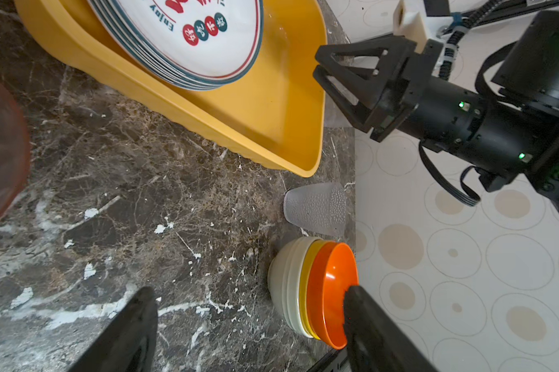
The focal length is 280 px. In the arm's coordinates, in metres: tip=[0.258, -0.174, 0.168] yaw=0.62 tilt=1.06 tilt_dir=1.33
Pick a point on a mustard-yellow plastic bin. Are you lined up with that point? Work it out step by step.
Mustard-yellow plastic bin: pixel (262, 115)
Going straight down, the gripper lands at: (55, 247)
Error right in the picture ≈ 0.243 m
Error up in the picture ≈ 0.132 m
Picture right, in the arm's axes = (cos(yaw), sin(yaw)) = (cos(0.62), sin(0.62)) = (0.814, 0.581)
Picture up, in the arm's axes = (-sin(yaw), cos(yaw)) = (-0.581, 0.814)
Move = error right × picture right + error up × picture up = 0.243 × (0.814, 0.581) + 0.132 × (-0.581, 0.814) = (0.121, 0.249) m
New position = tip + move = (0.258, -0.174) + (0.121, 0.249) = (0.379, 0.075) m
Distance to move = √(0.121² + 0.249²) = 0.277 m
Lined up (within 0.02 m)? 0.277 ≥ 0.02, so no
